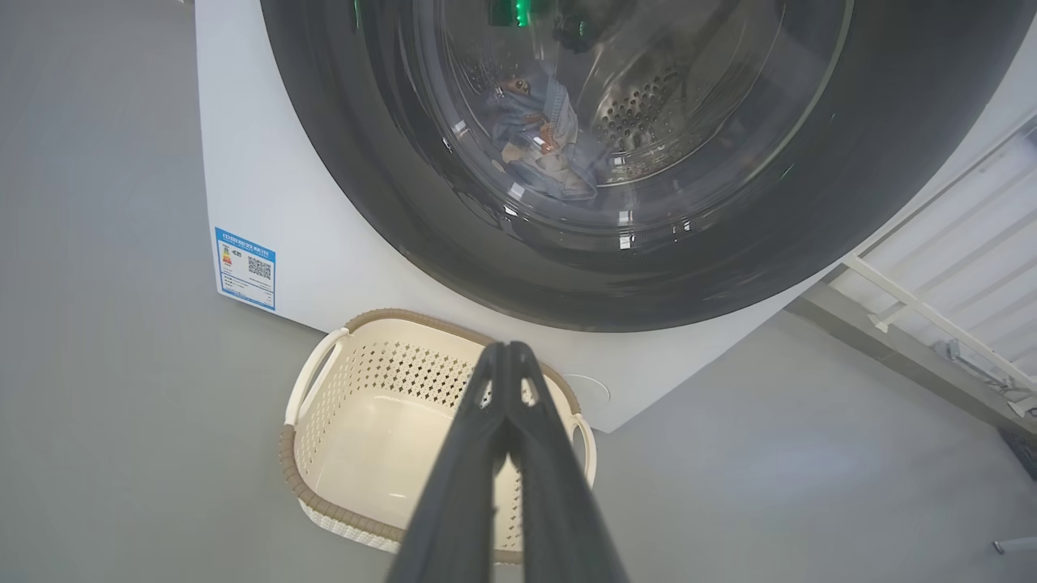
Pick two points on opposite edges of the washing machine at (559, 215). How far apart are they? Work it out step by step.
Real span ≈ 59.4 cm
Opposite edges: (209, 215), (893, 215)
Apparent span = 893 - 209 = 684 px
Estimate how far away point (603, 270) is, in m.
0.355
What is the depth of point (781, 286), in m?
0.329
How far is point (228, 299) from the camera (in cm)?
47.4
